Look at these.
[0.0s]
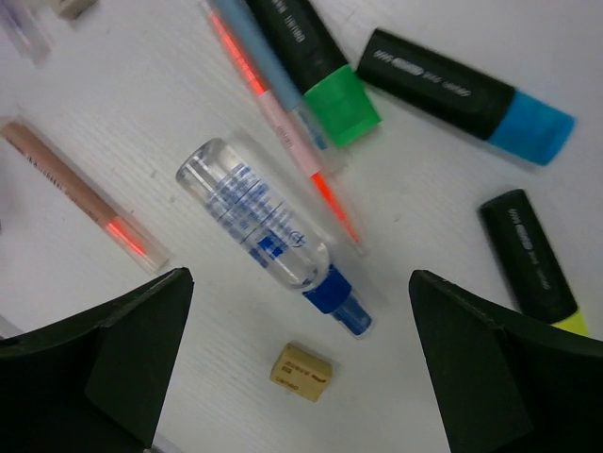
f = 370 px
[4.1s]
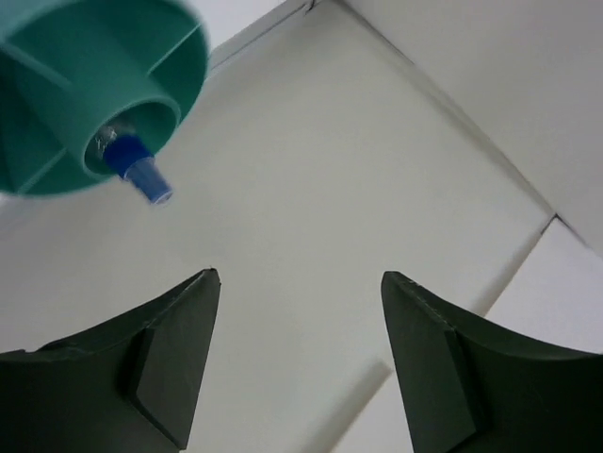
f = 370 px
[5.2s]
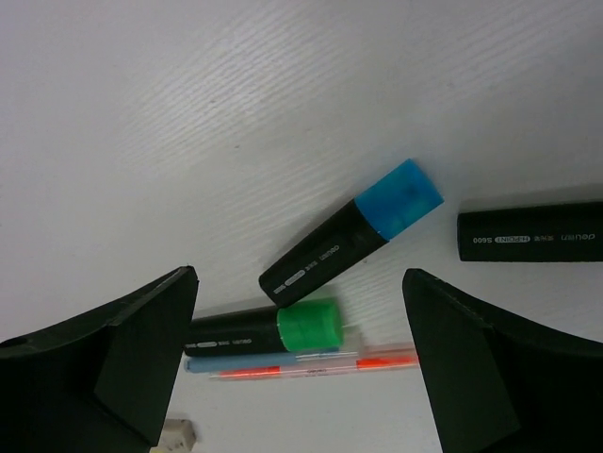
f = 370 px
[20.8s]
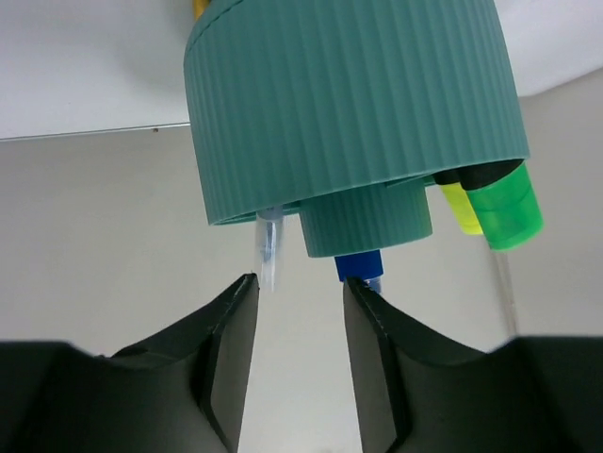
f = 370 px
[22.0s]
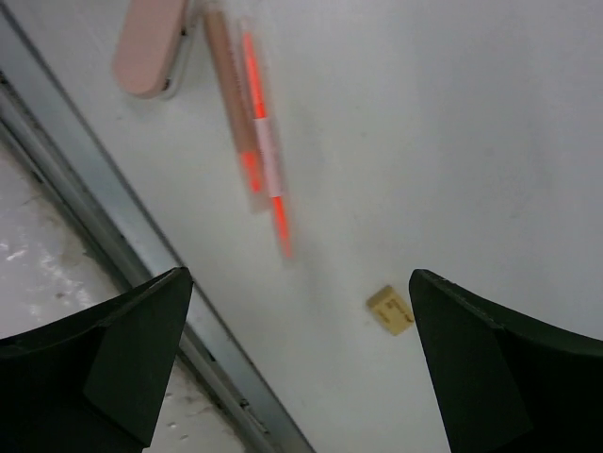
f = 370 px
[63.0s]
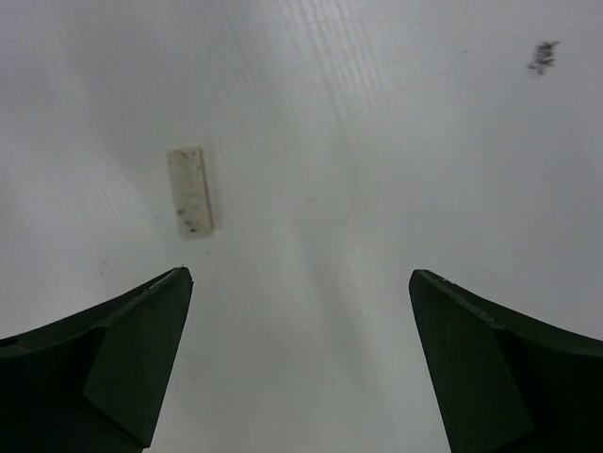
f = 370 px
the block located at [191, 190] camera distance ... 8.9 inches
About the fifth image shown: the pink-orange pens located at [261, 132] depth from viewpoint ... 8.7 inches
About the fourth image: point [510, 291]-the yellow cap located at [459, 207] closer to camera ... the yellow cap located at [459, 207]
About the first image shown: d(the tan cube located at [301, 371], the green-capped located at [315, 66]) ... 6.6 inches
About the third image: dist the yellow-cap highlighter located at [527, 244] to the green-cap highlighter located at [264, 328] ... 5.4 inches
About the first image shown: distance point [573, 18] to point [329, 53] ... 4.5 inches
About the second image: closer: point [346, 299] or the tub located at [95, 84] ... the tub located at [95, 84]
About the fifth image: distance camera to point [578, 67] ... 8.9 inches
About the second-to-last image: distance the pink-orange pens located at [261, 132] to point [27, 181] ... 5.7 inches
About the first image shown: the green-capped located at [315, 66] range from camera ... 6.8 inches
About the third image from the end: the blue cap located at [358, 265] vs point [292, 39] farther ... the blue cap located at [358, 265]
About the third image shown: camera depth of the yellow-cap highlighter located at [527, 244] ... 6.4 inches
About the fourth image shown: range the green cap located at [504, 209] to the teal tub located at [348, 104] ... 3.4 inches
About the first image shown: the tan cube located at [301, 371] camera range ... 8.7 inches
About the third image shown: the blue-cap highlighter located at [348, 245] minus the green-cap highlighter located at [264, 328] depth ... -1.2 inches
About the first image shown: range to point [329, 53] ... 6.8 inches
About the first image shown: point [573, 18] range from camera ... 6.8 inches
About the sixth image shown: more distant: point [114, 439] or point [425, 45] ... point [425, 45]
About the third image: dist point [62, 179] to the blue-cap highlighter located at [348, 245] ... 7.0 inches
